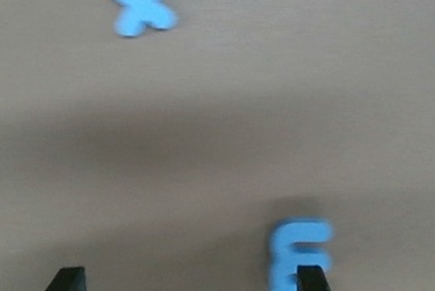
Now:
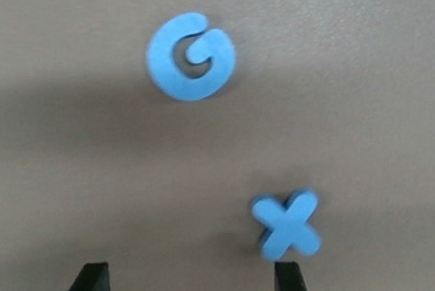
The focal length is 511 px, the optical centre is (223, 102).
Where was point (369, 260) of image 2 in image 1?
[226, 38]
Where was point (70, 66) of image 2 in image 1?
out of view
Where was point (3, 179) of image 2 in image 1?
out of view
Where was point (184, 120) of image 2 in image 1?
out of view
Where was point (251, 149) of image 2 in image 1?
out of view
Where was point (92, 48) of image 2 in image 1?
out of view
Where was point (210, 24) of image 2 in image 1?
out of view
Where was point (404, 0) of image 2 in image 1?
out of view
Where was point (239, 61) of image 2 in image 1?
out of view
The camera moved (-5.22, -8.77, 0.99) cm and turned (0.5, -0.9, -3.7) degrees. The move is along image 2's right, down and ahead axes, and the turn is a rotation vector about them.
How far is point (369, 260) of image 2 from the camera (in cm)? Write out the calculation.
Match in image 1: (226, 38)
Lens distortion: small
With the camera's turn undone = (226, 38) rotated by (-0.5, 0.9, 3.7) degrees = (238, 43)
Disparity in y = 43 - 260 = -217 px
Pixels from centre = 43 - 102 = -59 px
Depth = (focal length · move down - pixels from centre · move ahead) / disparity = (511 · (-8.77) - (-59) · 0.99) / (-217) = (-4481.47 - (-58.41)) / (-217) = -4423.06 / (-217) = 20.4 cm
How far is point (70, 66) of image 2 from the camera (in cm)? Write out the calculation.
Match in image 1: out of view, so can't triangulate
Depth by eye ≈ 19.6 cm
